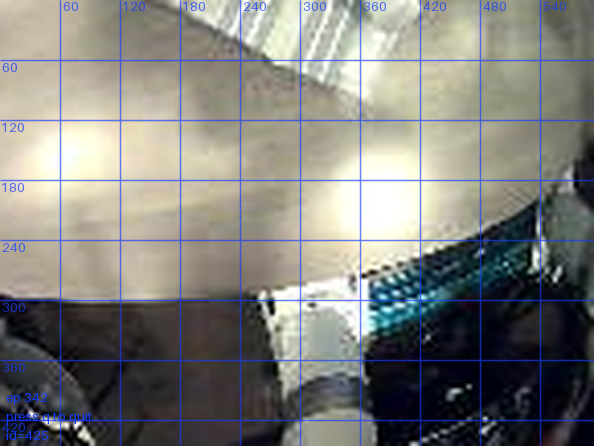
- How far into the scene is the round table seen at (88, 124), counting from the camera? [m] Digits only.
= 0.213
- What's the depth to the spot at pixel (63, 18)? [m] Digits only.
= 0.169
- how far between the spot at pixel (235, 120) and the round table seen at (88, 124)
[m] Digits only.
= 0.129
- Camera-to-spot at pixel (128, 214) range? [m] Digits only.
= 0.257
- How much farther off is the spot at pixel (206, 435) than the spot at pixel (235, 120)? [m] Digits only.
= 1.530
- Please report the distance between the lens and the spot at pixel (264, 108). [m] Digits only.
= 0.241
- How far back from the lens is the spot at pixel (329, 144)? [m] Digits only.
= 0.264
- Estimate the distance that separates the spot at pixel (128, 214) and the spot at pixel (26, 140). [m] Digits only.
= 0.130
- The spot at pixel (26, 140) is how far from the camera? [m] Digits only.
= 0.203
